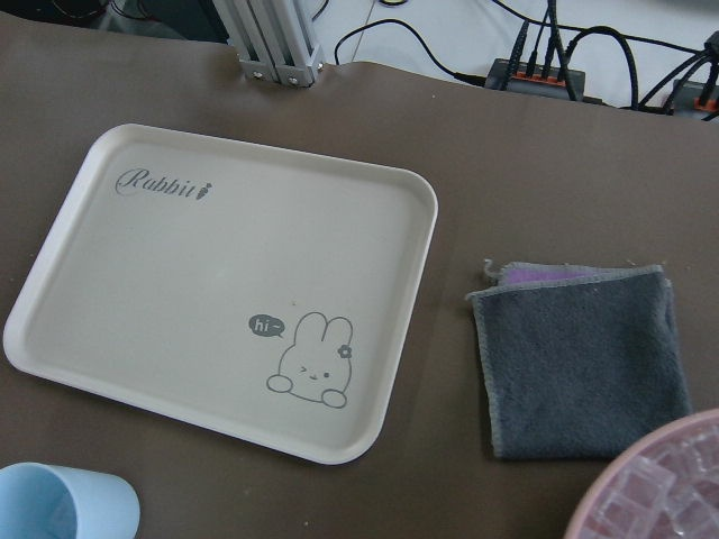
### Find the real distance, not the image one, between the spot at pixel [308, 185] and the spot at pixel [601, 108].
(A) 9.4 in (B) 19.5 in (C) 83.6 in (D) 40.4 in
(A) 9.4 in

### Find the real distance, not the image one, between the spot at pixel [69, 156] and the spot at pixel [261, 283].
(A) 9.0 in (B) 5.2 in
(A) 9.0 in

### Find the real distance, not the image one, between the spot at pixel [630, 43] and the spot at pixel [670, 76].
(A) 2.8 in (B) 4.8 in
(B) 4.8 in

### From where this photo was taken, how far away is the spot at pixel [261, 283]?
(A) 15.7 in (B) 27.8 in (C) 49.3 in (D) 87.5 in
(A) 15.7 in

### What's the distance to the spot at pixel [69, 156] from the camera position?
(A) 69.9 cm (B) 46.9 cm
(B) 46.9 cm

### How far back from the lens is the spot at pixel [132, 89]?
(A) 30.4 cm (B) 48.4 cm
(B) 48.4 cm

